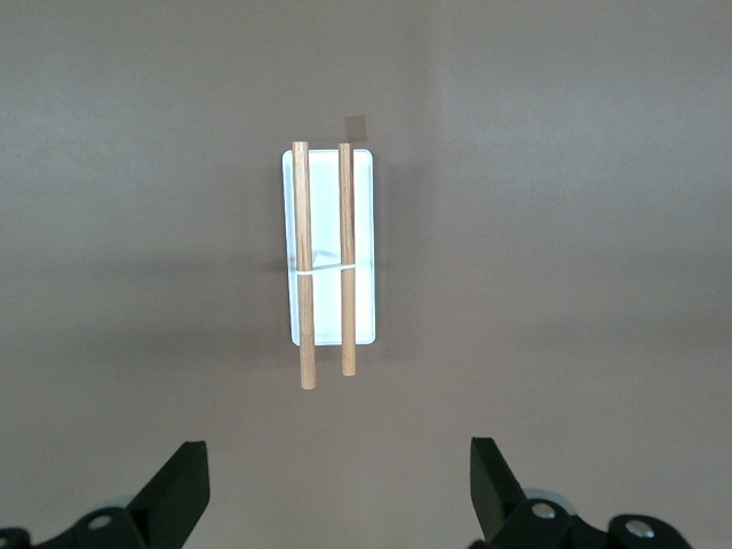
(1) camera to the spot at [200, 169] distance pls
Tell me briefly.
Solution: 525 millimeters, roughly.
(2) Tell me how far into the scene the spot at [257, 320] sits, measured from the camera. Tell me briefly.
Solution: 563 millimeters.
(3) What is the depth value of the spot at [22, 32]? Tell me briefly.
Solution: The camera is 488 millimeters from the spot at [22, 32].
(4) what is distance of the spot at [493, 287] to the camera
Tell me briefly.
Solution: That's 569 millimeters.
